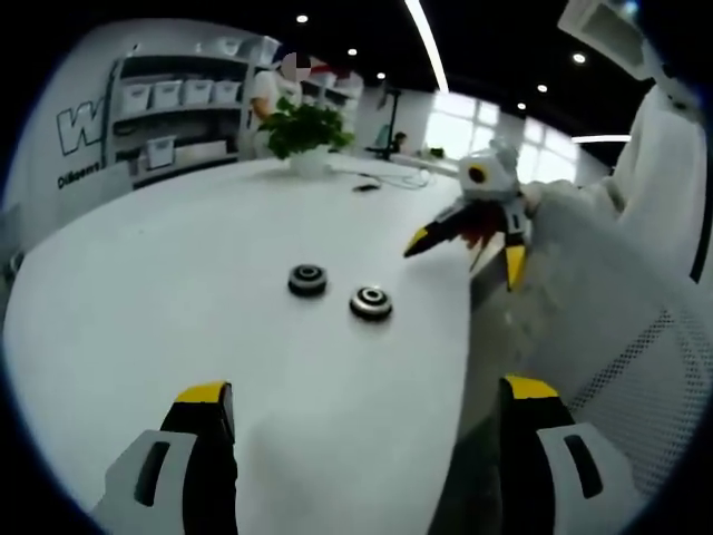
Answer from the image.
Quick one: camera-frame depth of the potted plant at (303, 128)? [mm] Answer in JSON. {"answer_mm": 687}
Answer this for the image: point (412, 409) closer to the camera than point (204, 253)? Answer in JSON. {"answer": true}
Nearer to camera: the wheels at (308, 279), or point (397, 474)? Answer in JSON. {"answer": "point (397, 474)"}
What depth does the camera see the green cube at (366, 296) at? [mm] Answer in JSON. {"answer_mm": null}
